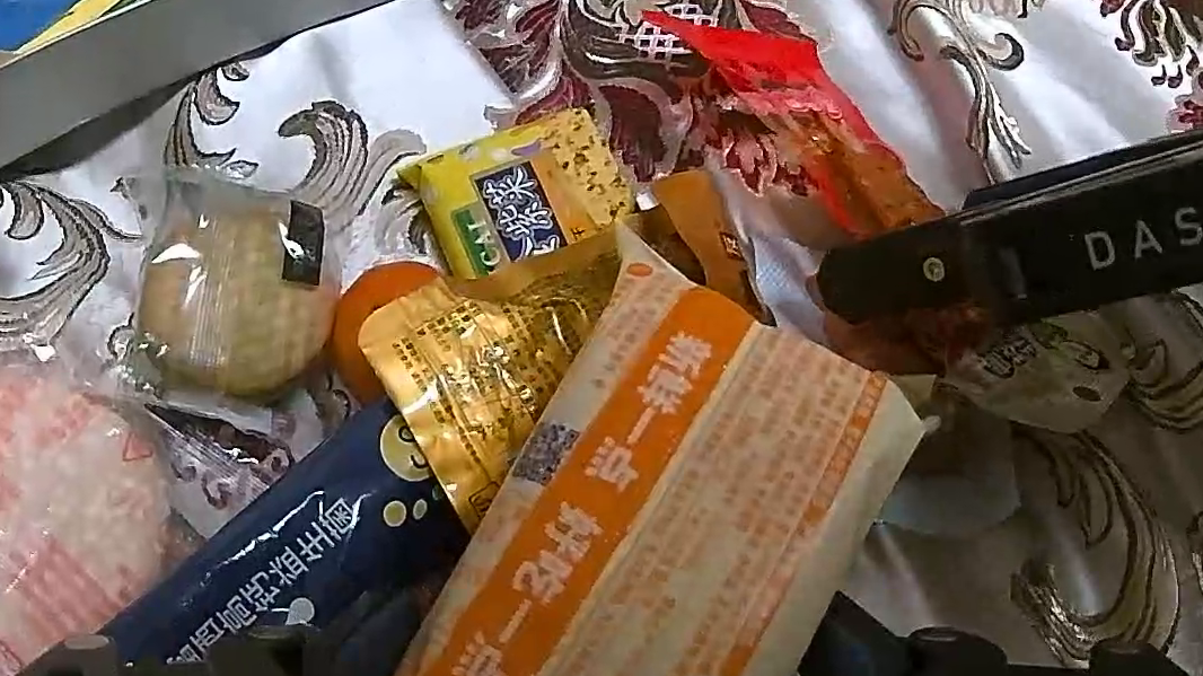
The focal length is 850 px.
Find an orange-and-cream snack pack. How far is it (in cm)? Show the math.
Position in the image: (640, 551)
Endpoints: (489, 511), (795, 668)
Size in the image = √((795 - 489)² + (668 - 511)²) = 344 px
Physical size ≈ 5.1 cm
Distance from the camera = focal length · physical size / size in the image = 850 · 5.1 / 344 = 12.6 cm
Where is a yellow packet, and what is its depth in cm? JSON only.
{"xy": [519, 195], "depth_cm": 21.4}
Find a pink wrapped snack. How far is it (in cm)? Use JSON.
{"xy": [11, 506], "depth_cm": 14.7}
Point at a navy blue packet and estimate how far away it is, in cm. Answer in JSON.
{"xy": [288, 551], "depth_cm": 15.5}
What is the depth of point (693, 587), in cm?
12.0
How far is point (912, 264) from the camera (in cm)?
15.8
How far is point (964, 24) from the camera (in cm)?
26.0
